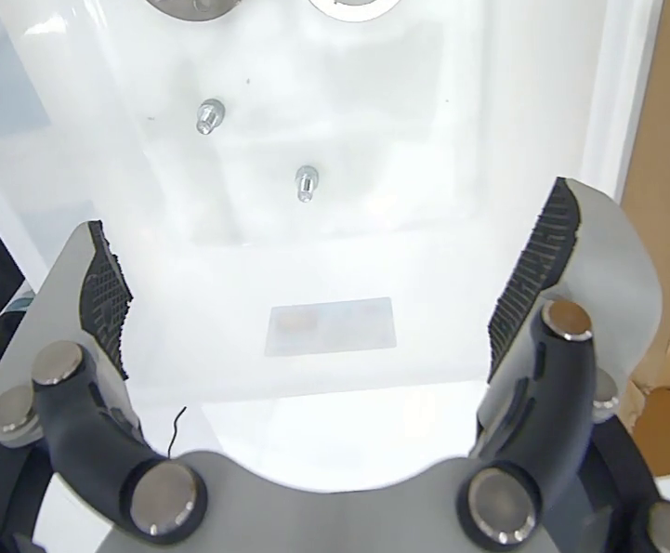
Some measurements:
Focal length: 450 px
**From this vantage point, how far off is the surface at (x=464, y=273)?
a. 543 mm b. 2051 mm c. 1055 mm d. 279 mm**
d

**Please determine how far apart the surface at (x=486, y=7) and the surface at (x=464, y=273) are.
a. 40 mm b. 98 mm c. 63 mm d. 154 mm**
d

**How much more distant than the surface at (x=557, y=66) is the surface at (x=665, y=413)?
a. 153 mm b. 724 mm c. 333 mm d. 70 mm**
a

**the depth at the surface at (x=486, y=7)?
a. 96 mm b. 177 mm**
b

**Can you see whether the surface at (x=76, y=397) or the surface at (x=83, y=21) is farther from the camera?
a. the surface at (x=76, y=397) b. the surface at (x=83, y=21)**
b

**Tell me how far into the scene the surface at (x=300, y=74) sits, measured from the camera.
a. 198 mm b. 119 mm**
a

